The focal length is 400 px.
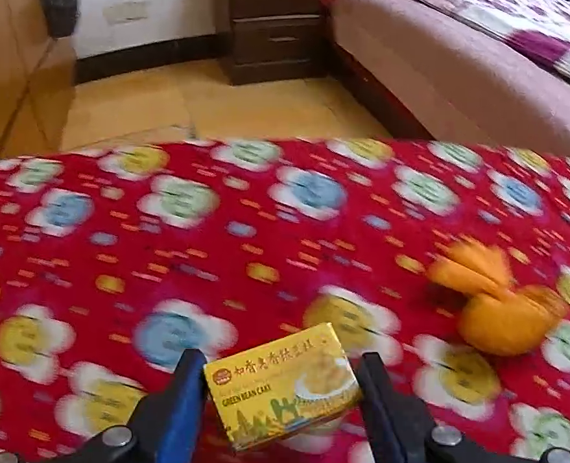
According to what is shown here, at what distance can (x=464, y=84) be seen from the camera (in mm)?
874

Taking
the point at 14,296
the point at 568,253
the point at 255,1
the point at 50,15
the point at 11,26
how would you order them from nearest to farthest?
the point at 14,296 → the point at 568,253 → the point at 11,26 → the point at 50,15 → the point at 255,1

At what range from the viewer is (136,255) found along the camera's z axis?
188 mm

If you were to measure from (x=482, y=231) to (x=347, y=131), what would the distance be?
45.10 inches

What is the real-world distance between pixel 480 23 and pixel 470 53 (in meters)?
0.24

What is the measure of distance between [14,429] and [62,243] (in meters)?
0.10

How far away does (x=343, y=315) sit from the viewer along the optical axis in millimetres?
169

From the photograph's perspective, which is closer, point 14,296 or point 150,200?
point 14,296

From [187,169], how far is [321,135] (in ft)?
3.60

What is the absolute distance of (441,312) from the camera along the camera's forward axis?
0.566ft

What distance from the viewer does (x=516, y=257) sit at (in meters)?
0.20

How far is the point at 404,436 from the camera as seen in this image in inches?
2.97

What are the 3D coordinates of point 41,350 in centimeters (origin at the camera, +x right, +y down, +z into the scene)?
(-10.9, 5.1, 14.7)

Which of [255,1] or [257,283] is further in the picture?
[255,1]

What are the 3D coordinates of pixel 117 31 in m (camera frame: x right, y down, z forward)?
(-0.727, -0.886, 1.477)

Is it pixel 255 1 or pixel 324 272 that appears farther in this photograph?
pixel 255 1

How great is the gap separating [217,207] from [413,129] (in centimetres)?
108.0

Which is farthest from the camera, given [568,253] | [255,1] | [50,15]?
[255,1]

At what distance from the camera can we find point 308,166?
24.0cm

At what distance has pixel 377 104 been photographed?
1313mm

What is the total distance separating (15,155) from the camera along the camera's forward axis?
71.7 cm

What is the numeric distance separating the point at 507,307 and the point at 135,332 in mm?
158

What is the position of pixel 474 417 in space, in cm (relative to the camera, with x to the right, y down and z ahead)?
(7.8, 7.5, 13.7)
